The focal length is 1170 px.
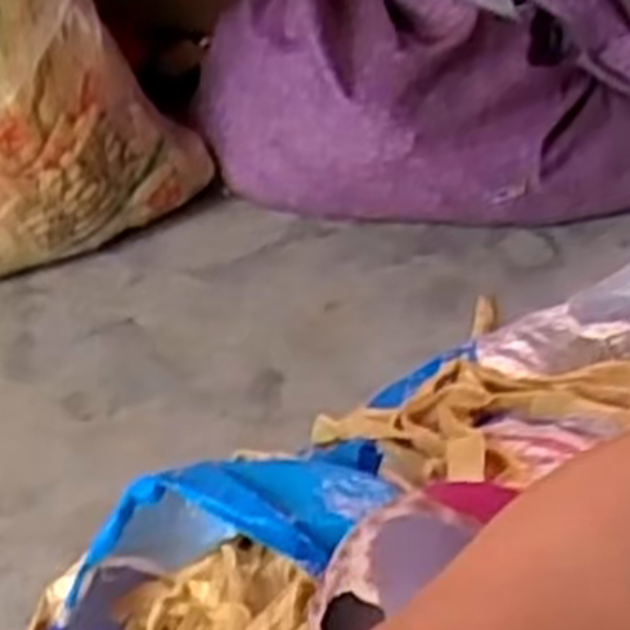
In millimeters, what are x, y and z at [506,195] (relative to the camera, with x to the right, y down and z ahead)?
(222, -137, 1369)

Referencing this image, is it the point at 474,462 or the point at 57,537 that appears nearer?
the point at 474,462

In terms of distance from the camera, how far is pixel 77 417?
3.677 ft

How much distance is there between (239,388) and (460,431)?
0.42m

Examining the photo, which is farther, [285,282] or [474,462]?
[285,282]

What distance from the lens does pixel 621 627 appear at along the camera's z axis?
0.32 m

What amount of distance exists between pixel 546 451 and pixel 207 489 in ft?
0.85

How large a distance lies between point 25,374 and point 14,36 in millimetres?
342

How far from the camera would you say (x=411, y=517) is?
417 millimetres

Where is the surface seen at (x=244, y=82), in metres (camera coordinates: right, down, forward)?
(-0.079, -0.259, 1.347)

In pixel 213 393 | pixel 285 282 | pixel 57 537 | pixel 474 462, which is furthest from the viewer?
pixel 285 282

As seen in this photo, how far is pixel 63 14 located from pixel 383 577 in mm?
998

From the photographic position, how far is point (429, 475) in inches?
29.94

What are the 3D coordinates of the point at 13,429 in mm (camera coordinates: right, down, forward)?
(-283, 108, 1098)

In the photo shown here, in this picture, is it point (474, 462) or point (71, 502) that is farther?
point (71, 502)

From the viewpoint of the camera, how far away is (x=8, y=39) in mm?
1211

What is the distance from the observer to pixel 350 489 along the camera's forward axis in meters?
0.68

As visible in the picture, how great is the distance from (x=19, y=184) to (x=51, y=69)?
123 millimetres

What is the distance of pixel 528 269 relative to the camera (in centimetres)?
132.6

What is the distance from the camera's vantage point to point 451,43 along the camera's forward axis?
1.38 m

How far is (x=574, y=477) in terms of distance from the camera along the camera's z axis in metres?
0.36

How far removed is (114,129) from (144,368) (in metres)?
0.28

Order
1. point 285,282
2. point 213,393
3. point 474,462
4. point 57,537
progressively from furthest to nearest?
point 285,282 → point 213,393 → point 57,537 → point 474,462
